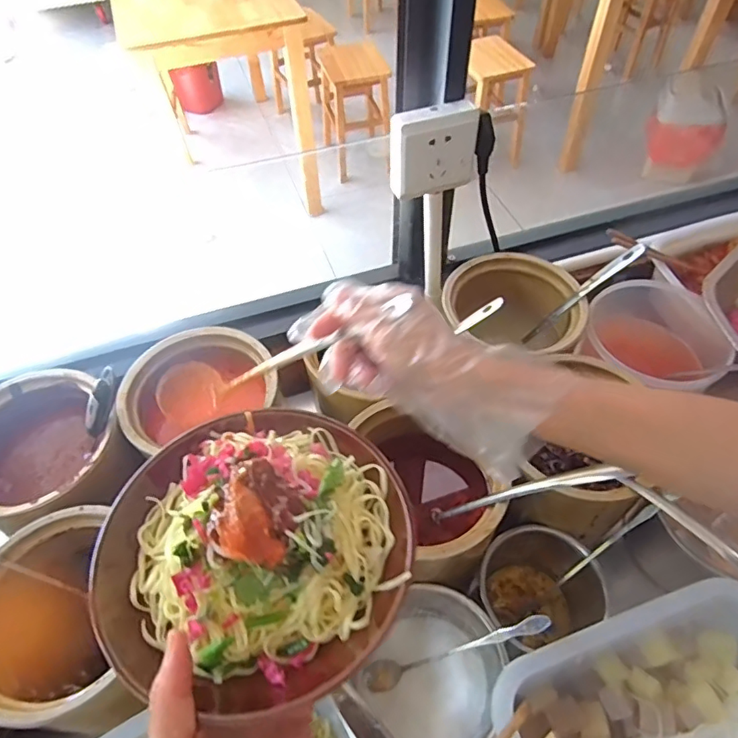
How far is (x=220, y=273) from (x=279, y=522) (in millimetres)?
2139

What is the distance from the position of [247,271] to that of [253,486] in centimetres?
209.4

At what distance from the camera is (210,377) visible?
528 millimetres

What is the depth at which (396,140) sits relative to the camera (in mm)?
519

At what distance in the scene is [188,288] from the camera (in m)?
2.184

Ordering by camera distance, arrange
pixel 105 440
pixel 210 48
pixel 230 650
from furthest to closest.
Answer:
pixel 210 48, pixel 105 440, pixel 230 650

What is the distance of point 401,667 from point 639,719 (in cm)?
20.8

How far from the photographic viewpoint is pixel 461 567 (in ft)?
1.695

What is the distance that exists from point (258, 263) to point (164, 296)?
17.82 inches

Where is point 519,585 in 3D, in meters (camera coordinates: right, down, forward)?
(0.162, 0.234, 0.571)

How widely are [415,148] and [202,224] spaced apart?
7.017 ft

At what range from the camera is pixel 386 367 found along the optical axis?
0.374 metres

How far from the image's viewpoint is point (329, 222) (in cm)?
258.0

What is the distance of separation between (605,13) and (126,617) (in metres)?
2.649

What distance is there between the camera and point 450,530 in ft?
1.664

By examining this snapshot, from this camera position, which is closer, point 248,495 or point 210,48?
point 248,495

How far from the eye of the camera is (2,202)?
2.327 m

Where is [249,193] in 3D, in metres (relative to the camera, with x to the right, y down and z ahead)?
(-0.584, -0.856, 2.587)

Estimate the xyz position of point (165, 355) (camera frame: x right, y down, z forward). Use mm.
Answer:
(-221, -15, 577)

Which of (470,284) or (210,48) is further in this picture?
(210,48)

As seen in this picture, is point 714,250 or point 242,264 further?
point 242,264

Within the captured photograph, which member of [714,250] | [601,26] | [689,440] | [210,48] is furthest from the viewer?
[601,26]

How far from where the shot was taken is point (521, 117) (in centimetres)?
250.3
